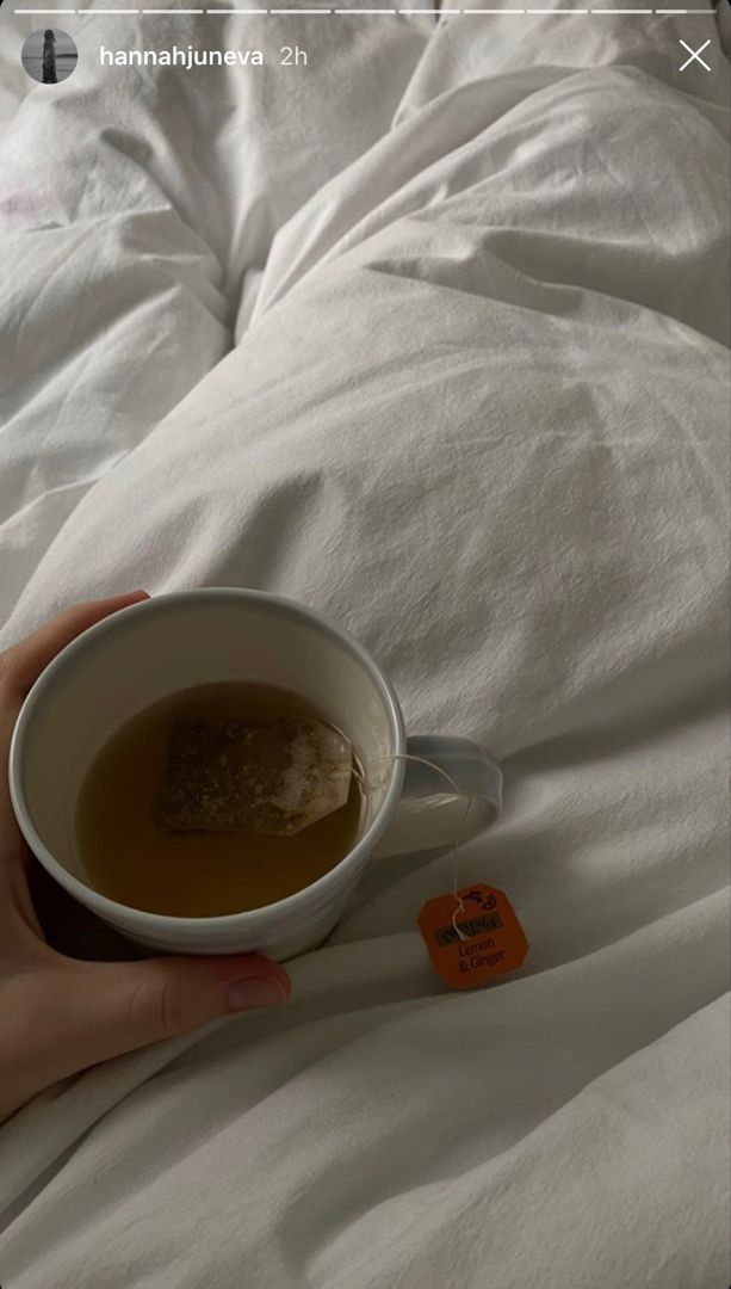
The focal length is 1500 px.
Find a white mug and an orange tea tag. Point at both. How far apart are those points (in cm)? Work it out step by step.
White mug: pixel (234, 654), depth ≈ 37.4 cm
Orange tea tag: pixel (472, 936), depth ≈ 37.9 cm
Offset in the image plane ≈ 9.3 cm
Depth offset = 37.9 - 37.4 = 0.5 cm
Total distance = √(offset in the image plane² + depth offset²) = √(9.3² + 0.5²) = 9.3 cm
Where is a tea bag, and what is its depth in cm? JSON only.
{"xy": [254, 775], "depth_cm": 36.7}
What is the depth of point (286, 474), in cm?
42.1
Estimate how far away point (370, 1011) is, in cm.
37.4
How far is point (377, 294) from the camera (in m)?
0.471
